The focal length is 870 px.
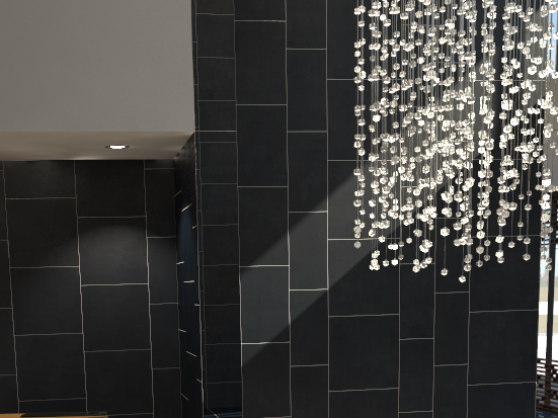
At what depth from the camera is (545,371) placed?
22.7 ft

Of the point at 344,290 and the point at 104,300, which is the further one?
the point at 104,300

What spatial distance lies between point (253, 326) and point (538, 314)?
2.24 m

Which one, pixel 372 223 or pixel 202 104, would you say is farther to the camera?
pixel 202 104

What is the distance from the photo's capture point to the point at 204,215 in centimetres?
639

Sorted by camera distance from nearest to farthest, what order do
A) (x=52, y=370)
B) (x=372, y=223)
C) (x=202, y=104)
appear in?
1. (x=372, y=223)
2. (x=202, y=104)
3. (x=52, y=370)

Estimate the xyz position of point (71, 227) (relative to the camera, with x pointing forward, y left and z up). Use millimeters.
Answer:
(7426, 1741, -141)

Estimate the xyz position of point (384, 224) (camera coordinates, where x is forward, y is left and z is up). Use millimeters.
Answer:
(5253, -605, -98)

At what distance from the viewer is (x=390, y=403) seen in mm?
6593

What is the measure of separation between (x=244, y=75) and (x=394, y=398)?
258cm

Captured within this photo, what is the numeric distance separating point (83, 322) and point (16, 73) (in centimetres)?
218

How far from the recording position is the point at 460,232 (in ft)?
22.4

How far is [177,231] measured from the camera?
7.48 m

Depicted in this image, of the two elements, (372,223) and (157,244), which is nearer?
(372,223)

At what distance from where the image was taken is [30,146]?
6.74 metres

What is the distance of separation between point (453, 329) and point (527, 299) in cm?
63

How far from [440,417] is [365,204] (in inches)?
67.4

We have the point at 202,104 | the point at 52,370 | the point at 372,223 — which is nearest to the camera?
the point at 372,223

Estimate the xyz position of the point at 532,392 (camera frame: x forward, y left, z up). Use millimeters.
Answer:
(6866, -1982, -1415)

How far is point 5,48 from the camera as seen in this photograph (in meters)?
6.18

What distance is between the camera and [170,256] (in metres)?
7.60

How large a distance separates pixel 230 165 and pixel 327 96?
2.80 feet

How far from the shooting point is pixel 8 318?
7.23 m
